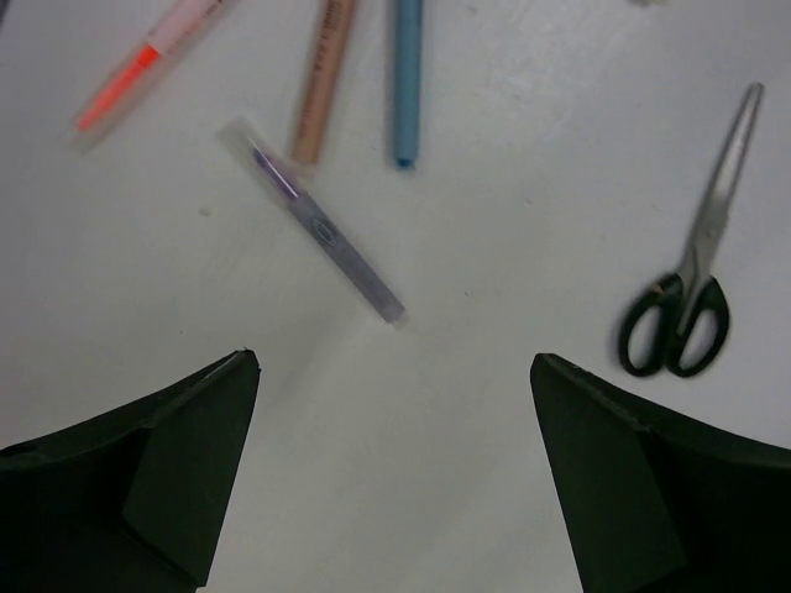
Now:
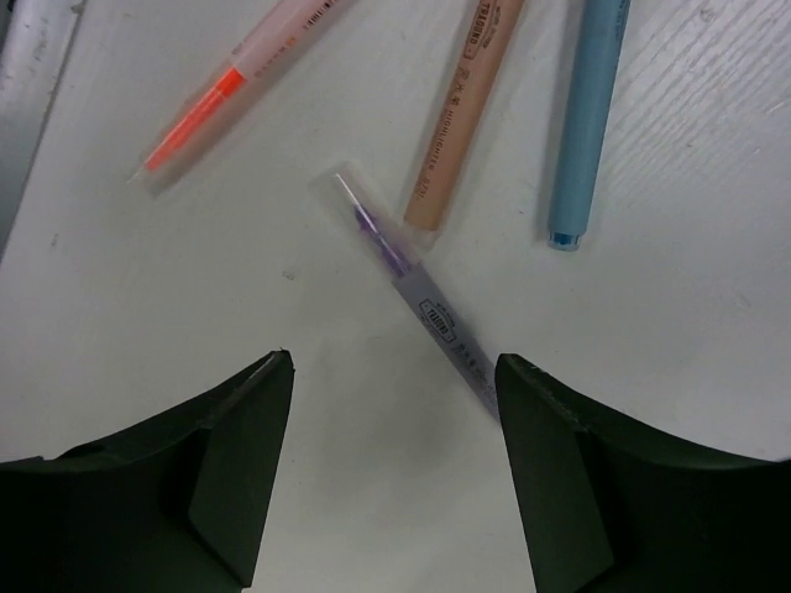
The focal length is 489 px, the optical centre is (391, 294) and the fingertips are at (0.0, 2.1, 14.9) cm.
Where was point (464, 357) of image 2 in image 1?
[347, 260]
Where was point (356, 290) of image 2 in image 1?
[259, 218]
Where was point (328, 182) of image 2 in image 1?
[230, 133]
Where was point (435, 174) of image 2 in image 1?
[311, 122]
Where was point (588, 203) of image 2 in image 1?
[417, 137]
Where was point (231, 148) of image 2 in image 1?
[151, 110]
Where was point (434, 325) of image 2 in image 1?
[322, 236]
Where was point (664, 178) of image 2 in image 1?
[463, 118]
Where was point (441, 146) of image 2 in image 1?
[313, 101]
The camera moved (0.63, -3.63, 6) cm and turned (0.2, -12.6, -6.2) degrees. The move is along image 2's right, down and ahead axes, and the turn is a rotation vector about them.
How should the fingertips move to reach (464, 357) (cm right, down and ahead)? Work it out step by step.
Same point in image 1: (347, 260)
Lens distortion: small
Corrected for the turn = (347, 260) rotated by (-0.2, 12.6, 6.2) degrees = (459, 263)
Disparity in y = 263 − 357 = -94 px
Pixels from centre = 263 − 294 = -31 px
Depth = (focal length × move down − pixels from centre × move ahead) ÷ disparity = (489 × (-3.63) − (-31) × 6) ÷ (-94) = (-1775.07 − (-186)) ÷ (-94) = -1589.07 ÷ (-94) = 16.9 cm
Right of the camera = (x − centre x) × depth ÷ focal length = (464 − 391) × 16.9 ÷ 489 = 2.5 cm
Down from the camera = (y − centre y) × depth ÷ focal length = (357 − 294) × 16.9 ÷ 489 = 2.2 cm
From the fingertips = (right, down, depth) − fingertips = (2.5, 2.2, 16.9) − (0.0, 2.1, 14.9) = (2.5, 0.1, 2.0) cm
Between the fingers? maybe
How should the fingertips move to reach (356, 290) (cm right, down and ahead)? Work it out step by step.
Same point in image 1: (259, 218)
Lens distortion: small
Corrected for the turn = (259, 218) rotated by (-0.2, 12.6, 6.2) degrees = (378, 214)
Disparity in y = 214 − 290 = -76 px
Pixels from centre = 214 − 294 = -80 px
Depth = (focal length × move down − pixels from centre × move ahead) ÷ disparity = (489 × (-3.63) − (-80) × 6) ÷ (-76) = (-1775.07 − (-480)) ÷ (-76) = -1295.07 ÷ (-76) = 17.0 cm
Right of the camera = (x − centre x) × depth ÷ focal length = (356 − 391) × 17.0 ÷ 489 = -1.2 cm
Down from the camera = (y − centre y) × depth ÷ focal length = (290 − 294) × 17.0 ÷ 489 = -0.1 cm
From the fingertips = (right, down, depth) − fingertips = (-1.2, -0.1, 17.0) − (0.0, 2.1, 14.9) = (-1.2, -2.2, 2.1) cm
Between the fingers? no
